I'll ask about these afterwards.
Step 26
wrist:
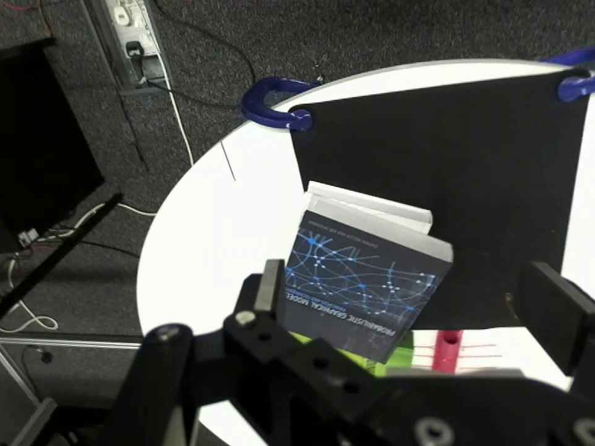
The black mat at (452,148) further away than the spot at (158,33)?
No
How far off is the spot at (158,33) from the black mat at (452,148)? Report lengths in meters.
Approx. 1.069 metres
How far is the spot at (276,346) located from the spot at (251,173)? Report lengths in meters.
Approx. 0.551 metres
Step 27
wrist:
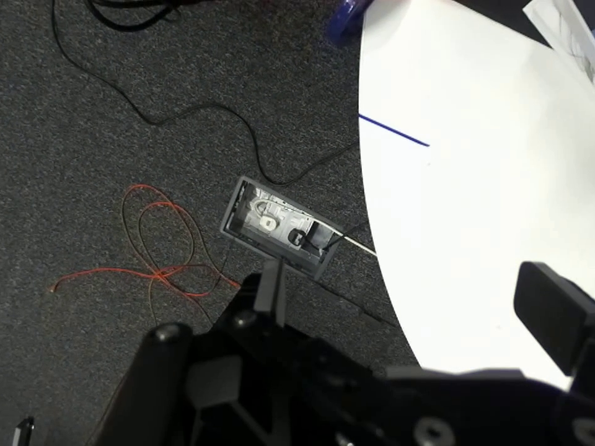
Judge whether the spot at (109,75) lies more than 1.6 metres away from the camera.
No
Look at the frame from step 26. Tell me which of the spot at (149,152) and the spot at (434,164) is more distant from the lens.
The spot at (149,152)
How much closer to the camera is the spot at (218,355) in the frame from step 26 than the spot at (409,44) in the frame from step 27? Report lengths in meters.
0.220 metres
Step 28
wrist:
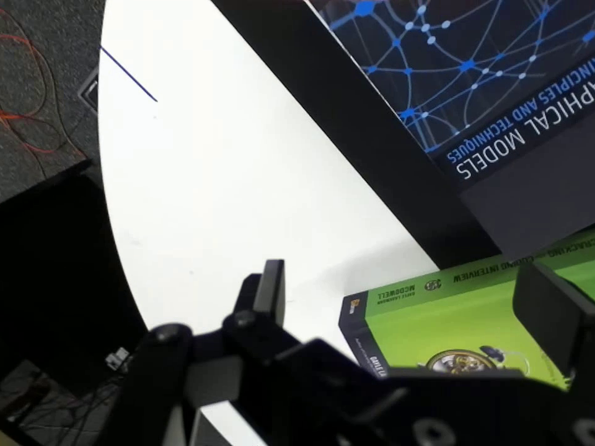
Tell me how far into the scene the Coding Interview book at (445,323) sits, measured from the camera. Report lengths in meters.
Approx. 0.379 metres
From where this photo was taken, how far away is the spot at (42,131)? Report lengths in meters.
Approx. 1.344 metres
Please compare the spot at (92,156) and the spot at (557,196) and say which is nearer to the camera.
The spot at (557,196)
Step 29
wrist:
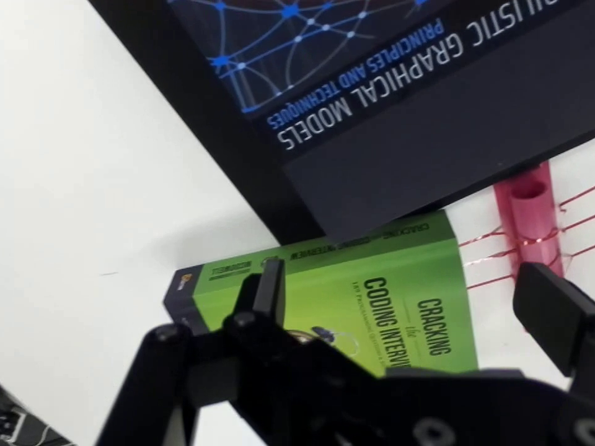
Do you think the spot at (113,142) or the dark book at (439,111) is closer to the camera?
The dark book at (439,111)
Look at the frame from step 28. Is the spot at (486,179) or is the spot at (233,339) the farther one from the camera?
The spot at (486,179)
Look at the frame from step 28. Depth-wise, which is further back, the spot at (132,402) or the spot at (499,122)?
The spot at (499,122)
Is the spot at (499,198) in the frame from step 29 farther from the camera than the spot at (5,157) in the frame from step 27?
No
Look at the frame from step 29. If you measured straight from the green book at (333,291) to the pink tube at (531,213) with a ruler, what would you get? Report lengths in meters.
Approx. 0.168 metres
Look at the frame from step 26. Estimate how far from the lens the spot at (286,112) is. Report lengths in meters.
Approx. 0.564 metres
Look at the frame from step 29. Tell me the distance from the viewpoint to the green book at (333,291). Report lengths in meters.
Approx. 0.348 metres
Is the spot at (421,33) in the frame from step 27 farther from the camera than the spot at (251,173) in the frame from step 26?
No
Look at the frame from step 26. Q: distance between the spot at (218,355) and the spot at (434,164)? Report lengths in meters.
Approx. 0.519 metres
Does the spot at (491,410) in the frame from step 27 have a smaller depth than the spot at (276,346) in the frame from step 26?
Yes
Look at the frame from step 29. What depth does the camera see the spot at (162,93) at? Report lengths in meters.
Approx. 0.315 metres
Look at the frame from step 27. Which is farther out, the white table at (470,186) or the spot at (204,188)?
The spot at (204,188)
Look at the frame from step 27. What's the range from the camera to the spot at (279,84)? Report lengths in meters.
Approx. 1.098 metres
